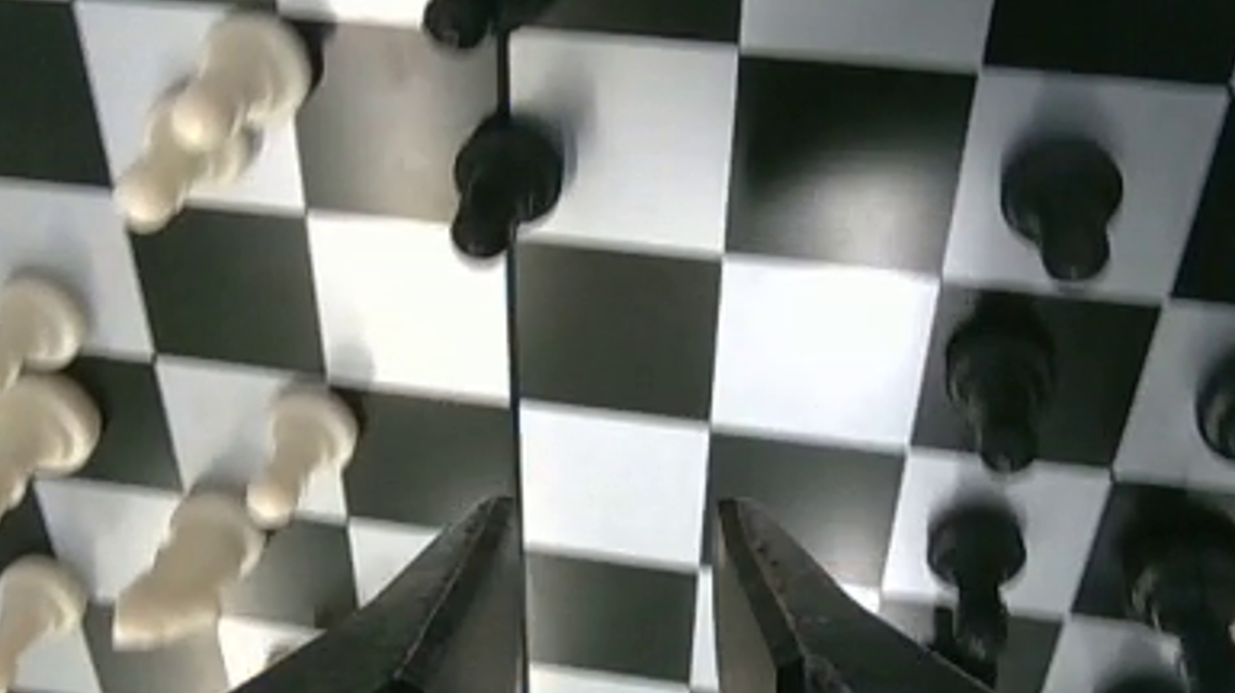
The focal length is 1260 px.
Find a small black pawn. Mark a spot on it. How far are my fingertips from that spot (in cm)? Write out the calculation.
Where the fingertips would meet: pixel (607, 533), depth ≈ 14.9 cm
Small black pawn: pixel (1063, 181), depth ≈ 16.2 cm
Forward = object depth - fingertip depth = 16.2 - 14.9 = 1.3 cm
Right of the fingertips ≈ 5.9 cm
Down from the fingertips ≈ -4.4 cm
Distance = √(forward² + right² + down²) = √(1.3² + 5.9² + (-4.4)²) = 7.5 cm
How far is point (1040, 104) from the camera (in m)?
0.17
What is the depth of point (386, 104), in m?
0.18
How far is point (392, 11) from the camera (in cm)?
17.3
